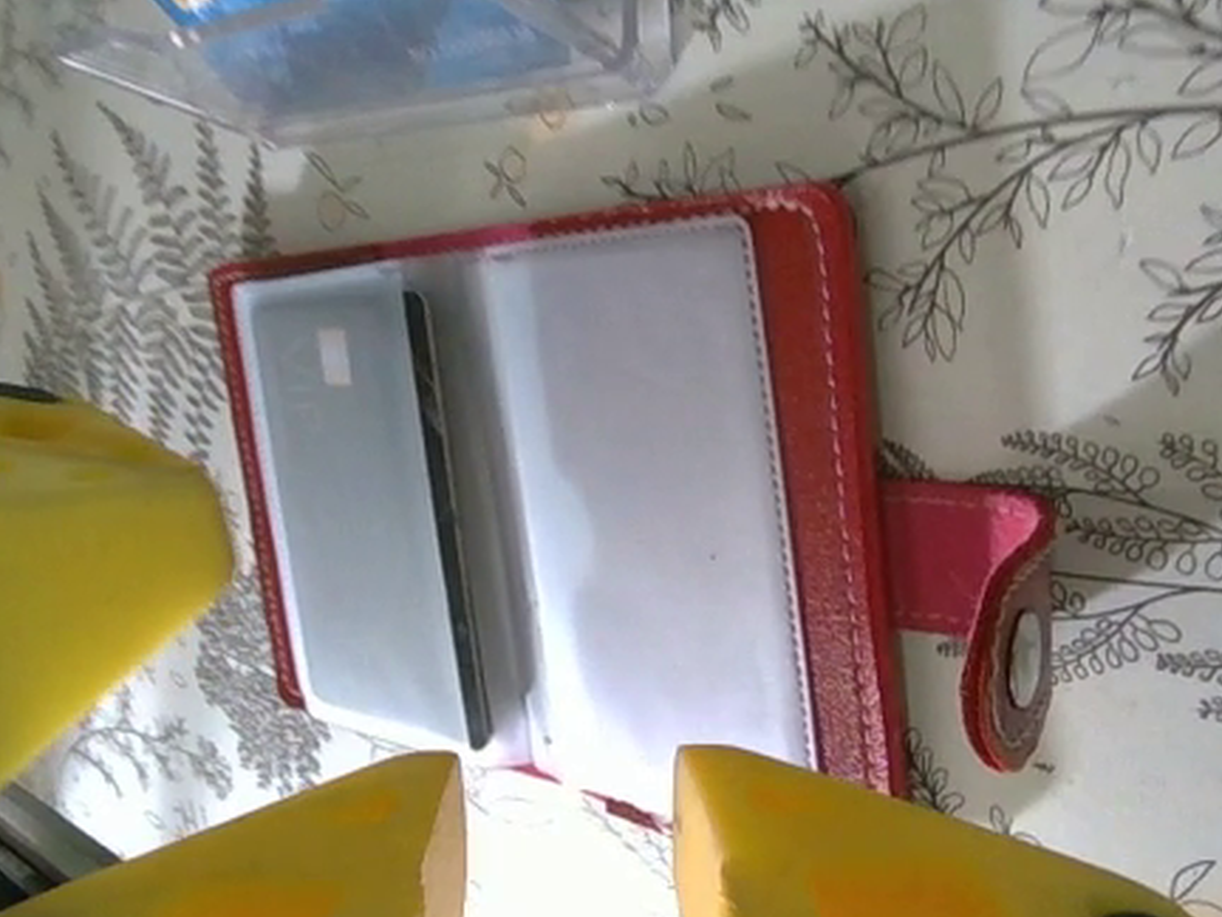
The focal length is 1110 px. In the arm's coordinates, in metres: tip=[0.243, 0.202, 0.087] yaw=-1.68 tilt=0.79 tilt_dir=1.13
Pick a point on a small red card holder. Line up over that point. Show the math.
Small red card holder: pixel (892, 558)
Going straight down, the gripper lands at: (948, 564)
Offset right in the image ≈ -0.008 m
Offset up in the image ≈ -0.001 m
Image right, in the arm's axes = (cos(yaw), sin(yaw)) = (cos(-1.68), sin(-1.68)) = (-0.109, -0.994)
Image up, in the arm's axes = (-sin(yaw), cos(yaw)) = (0.994, -0.109)
Move = offset right * image right + offset up * image up = -0.008 * (-0.109, -0.994) + (-0.001) * (0.994, -0.109) = (0.000, 0.008) m
Target = tip + move = (0.243, 0.202) + (0.000, 0.008) = (0.243, 0.210) m
Distance to move = sqrt(0.000^2 + 0.008^2) = 0.008 m
Lined up before moving (within 0.02 m)? 0.008 < 0.02, so yes
